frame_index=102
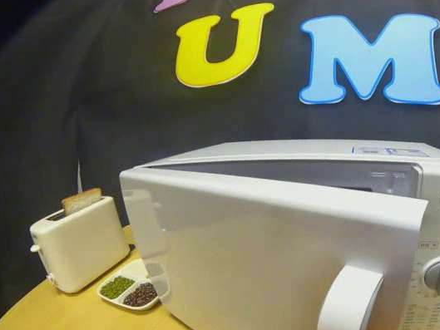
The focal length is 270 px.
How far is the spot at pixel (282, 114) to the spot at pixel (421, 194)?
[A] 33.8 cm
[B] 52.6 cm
B
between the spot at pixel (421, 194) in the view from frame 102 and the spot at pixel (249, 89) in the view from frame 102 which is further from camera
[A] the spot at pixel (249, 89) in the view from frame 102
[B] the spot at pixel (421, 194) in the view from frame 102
A
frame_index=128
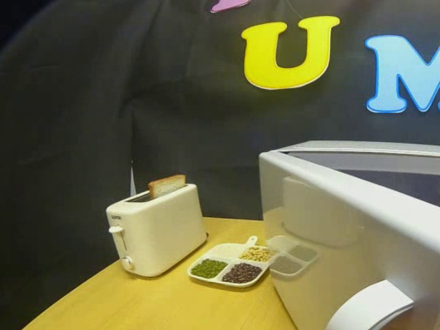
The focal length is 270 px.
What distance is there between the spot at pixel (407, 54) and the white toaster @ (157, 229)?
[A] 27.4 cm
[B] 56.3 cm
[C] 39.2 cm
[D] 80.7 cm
D
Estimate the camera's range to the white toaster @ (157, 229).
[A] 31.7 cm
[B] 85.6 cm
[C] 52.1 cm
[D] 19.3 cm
C
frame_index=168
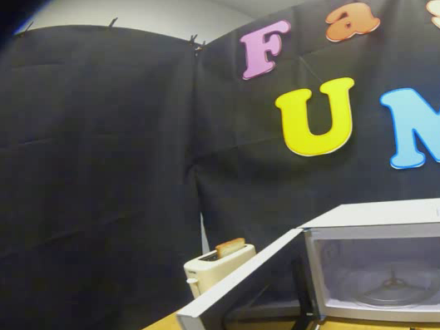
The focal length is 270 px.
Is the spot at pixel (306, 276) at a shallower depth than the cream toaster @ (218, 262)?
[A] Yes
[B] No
A
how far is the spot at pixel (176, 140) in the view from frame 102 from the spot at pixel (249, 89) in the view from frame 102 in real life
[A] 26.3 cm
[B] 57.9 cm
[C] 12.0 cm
A
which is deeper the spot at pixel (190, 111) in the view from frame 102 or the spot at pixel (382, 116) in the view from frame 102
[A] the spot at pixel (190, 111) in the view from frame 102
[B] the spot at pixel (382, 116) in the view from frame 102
A
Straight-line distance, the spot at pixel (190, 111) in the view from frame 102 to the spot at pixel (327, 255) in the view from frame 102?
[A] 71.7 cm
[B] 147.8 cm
A
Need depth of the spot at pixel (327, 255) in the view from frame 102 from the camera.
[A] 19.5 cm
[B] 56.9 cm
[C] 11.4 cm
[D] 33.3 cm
C
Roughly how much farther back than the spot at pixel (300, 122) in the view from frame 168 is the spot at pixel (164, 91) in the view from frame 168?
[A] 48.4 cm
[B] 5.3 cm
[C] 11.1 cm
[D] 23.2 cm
D
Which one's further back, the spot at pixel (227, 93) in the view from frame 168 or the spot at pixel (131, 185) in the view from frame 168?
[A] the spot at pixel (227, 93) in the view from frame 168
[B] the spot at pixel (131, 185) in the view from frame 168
A
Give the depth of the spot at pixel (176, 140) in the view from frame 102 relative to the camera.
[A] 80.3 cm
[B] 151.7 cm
A
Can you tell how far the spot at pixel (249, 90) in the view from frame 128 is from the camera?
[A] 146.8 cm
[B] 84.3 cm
B
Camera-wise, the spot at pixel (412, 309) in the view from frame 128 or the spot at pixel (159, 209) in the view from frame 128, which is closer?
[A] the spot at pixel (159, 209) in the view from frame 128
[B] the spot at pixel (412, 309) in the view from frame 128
B
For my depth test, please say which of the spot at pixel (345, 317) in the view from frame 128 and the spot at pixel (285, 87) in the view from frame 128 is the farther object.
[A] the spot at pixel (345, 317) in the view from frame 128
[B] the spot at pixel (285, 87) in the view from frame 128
B
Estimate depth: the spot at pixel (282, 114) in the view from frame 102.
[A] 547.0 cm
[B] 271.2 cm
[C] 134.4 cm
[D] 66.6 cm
D
